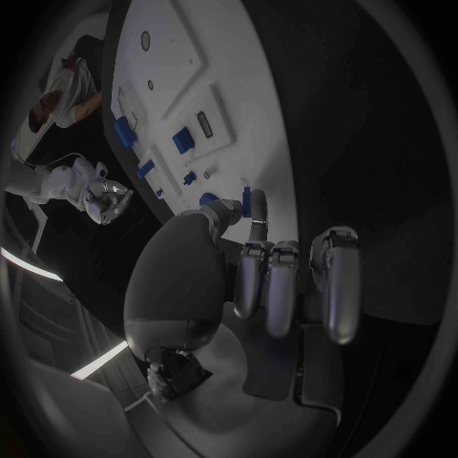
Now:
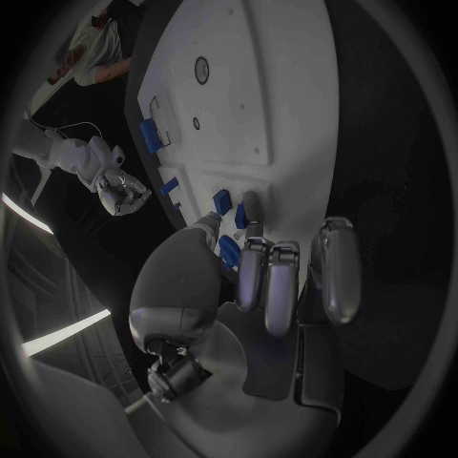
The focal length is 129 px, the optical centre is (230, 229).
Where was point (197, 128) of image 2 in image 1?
[152, 88]
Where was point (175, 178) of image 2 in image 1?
[150, 161]
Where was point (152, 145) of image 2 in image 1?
[126, 139]
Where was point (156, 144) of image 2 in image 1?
[130, 138]
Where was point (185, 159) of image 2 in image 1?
[154, 134]
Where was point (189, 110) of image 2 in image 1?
[143, 77]
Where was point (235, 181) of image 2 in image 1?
[187, 109]
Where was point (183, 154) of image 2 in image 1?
[151, 129]
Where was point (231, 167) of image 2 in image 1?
[184, 103]
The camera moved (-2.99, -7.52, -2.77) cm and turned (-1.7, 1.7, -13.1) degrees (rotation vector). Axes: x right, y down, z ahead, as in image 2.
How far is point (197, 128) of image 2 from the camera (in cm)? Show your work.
In image 1: (152, 88)
Lens distortion: too large to triangulate
Depth by eye ≈ 13.2 cm
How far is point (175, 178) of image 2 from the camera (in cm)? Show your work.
In image 1: (150, 161)
Lens distortion: too large to triangulate
Depth by eye ≈ 24.4 cm
